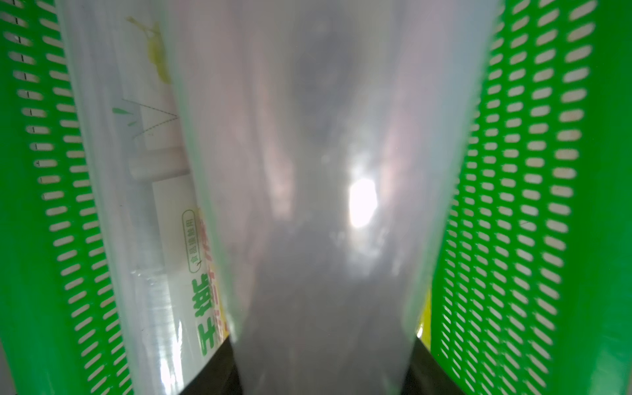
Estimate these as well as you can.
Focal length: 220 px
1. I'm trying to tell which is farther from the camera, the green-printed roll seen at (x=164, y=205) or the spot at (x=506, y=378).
Of the green-printed roll seen at (x=164, y=205) and the spot at (x=506, y=378), the more remote from the camera is the spot at (x=506, y=378).
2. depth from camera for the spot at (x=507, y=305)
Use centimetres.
In this image, the depth of the spot at (x=507, y=305) is roughly 12.3 centimetres.
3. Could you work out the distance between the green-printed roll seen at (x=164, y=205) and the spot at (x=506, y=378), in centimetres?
The actual distance between the green-printed roll seen at (x=164, y=205) and the spot at (x=506, y=378) is close to 20.2 centimetres.
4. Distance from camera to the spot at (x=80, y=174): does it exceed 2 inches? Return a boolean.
True
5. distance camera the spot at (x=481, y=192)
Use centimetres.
From the viewpoint of this photo, the spot at (x=481, y=192) is 13.4 centimetres away.
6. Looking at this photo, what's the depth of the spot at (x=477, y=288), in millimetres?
Measured from the camera, the spot at (x=477, y=288) is 139 millimetres away.
